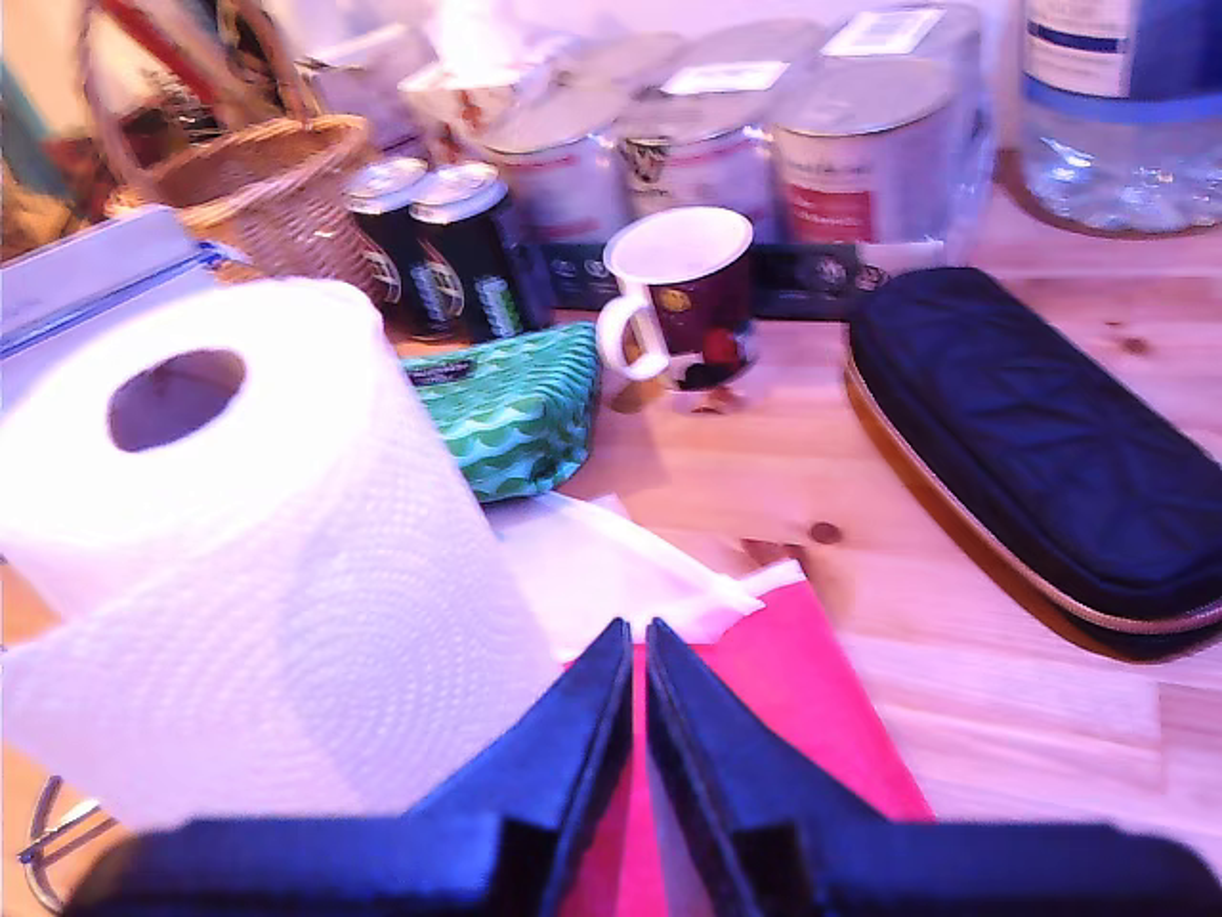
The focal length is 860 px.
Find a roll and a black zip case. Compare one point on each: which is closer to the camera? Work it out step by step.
Roll: at (249, 556), depth: about 16.6 cm
Black zip case: at (1032, 447), depth: about 35.7 cm
Comparison: 16.6 < 35.7
Closer: roll
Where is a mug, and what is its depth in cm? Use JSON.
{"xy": [678, 289], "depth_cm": 46.2}
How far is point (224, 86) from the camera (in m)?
0.765
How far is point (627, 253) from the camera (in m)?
0.496
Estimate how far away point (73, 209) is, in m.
0.822
